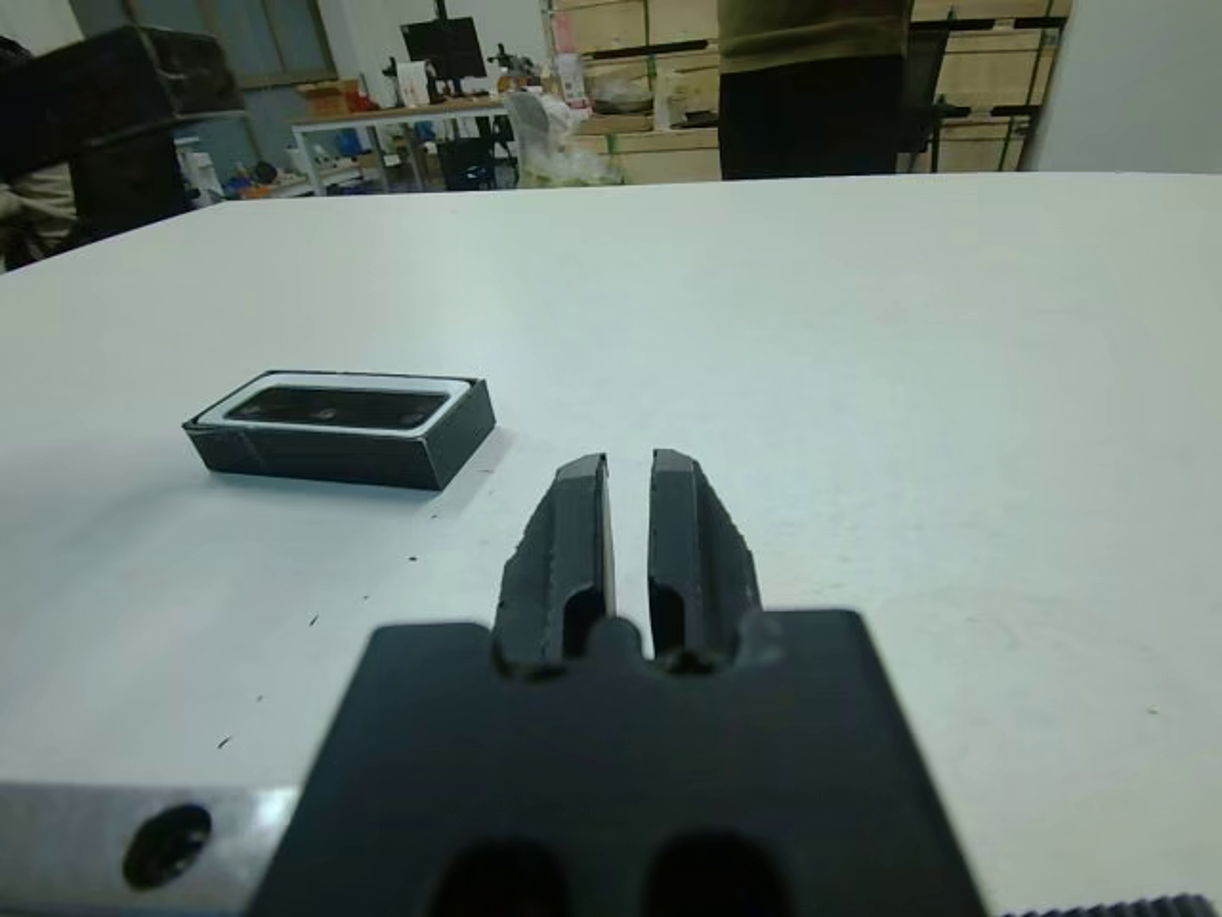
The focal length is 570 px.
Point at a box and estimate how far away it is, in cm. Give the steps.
Position in the image: (239, 434)
Edge pixels: (192, 419), (485, 436)
Apparent size = sqrt((485 - 192)**2 + (436 - 419)**2) = 293 px
Physical size ~ 11.2 cm
Distance from the camera = focal length * physical size / apparent size = 570 * 11.2 / 293 = 21.8 cm
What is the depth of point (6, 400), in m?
0.315
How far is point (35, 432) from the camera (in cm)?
27.8
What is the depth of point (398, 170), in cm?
367.7
